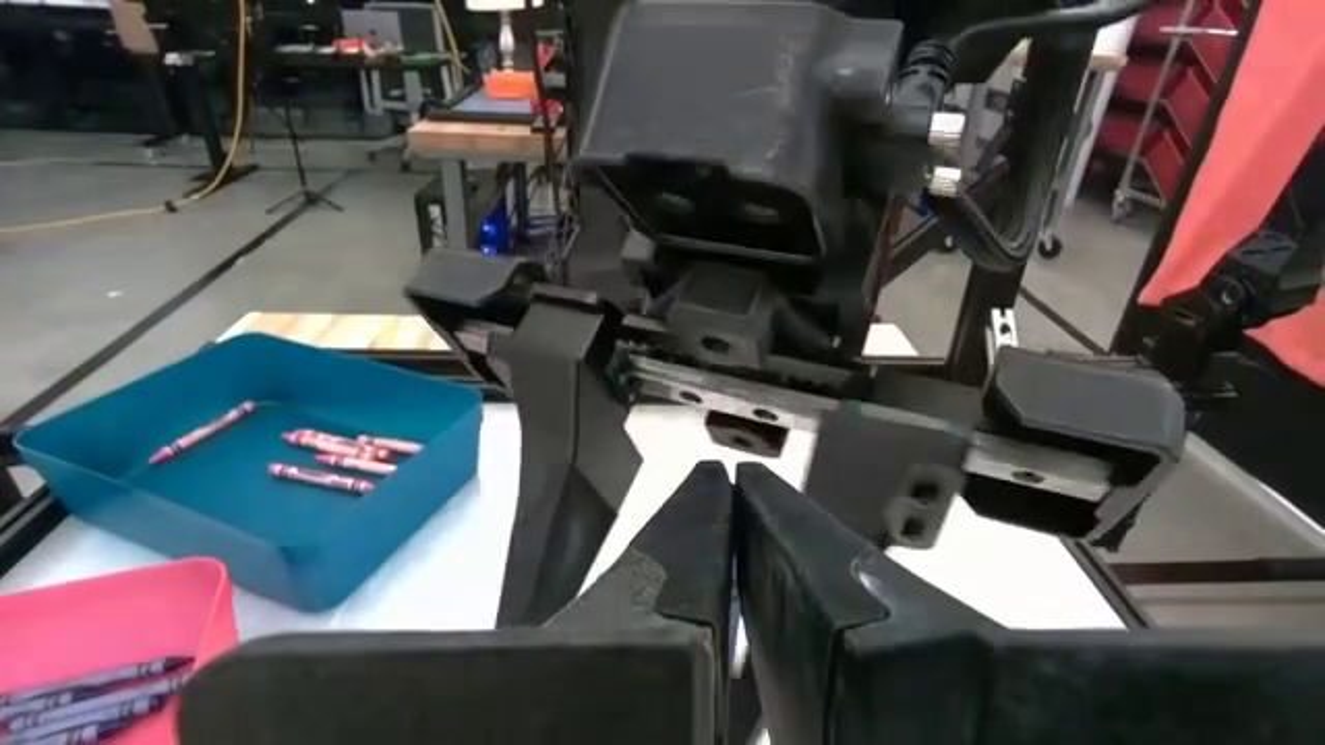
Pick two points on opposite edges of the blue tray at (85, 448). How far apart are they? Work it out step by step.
Physical size ~ 26.9 cm
Opposite edges: (65, 412), (433, 511)
Size in the image = sqrt((433 - 65)**2 + (511 - 412)**2) = 381 px
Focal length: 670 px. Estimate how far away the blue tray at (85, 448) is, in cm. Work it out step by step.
Distance from the camera = focal length * physical size / size in the image = 670 * 26.9 / 381 = 47.3 cm
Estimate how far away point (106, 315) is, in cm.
249.7
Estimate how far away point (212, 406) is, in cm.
57.0
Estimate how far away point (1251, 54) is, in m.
1.943
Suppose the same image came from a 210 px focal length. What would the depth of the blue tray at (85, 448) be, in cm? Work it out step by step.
Distance from the camera = focal length * physical size / size in the image = 210 * 26.9 / 381 = 14.8 cm
